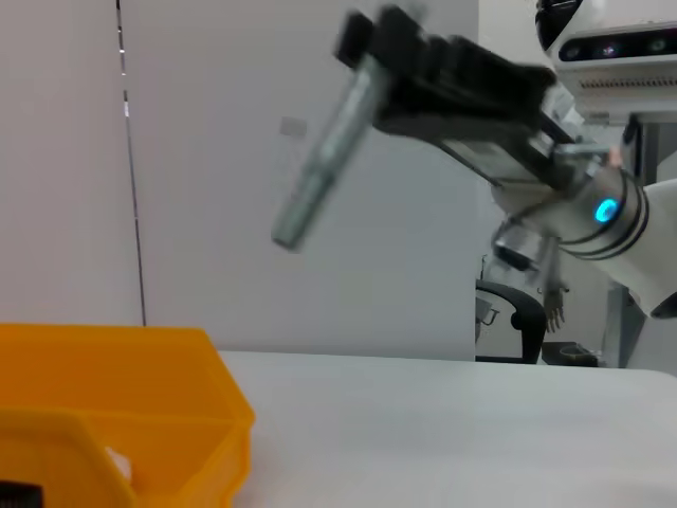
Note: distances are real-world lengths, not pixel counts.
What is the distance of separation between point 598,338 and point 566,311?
14.4 cm

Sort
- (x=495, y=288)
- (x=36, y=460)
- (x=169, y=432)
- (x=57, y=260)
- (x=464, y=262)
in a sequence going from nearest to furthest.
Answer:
(x=36, y=460) → (x=169, y=432) → (x=57, y=260) → (x=464, y=262) → (x=495, y=288)

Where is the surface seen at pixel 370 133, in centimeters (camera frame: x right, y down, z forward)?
(4.3, -13.4, 70.3)

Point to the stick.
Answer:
(323, 165)

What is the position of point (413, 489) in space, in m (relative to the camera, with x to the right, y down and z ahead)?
(0.056, 0.160, 0.446)

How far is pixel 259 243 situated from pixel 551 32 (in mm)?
1417

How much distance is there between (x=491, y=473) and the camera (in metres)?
0.465

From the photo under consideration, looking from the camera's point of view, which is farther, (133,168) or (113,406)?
(133,168)

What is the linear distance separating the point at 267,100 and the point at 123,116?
6.68 inches

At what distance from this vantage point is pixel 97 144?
2.282 ft

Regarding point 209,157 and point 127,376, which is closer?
point 127,376

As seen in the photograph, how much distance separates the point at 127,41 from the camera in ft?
2.410

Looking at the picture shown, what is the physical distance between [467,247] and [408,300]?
0.288 ft

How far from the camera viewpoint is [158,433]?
431 millimetres

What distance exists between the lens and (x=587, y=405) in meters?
0.575

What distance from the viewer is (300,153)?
0.721 meters

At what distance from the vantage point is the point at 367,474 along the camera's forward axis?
469 mm

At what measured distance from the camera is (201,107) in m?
0.733
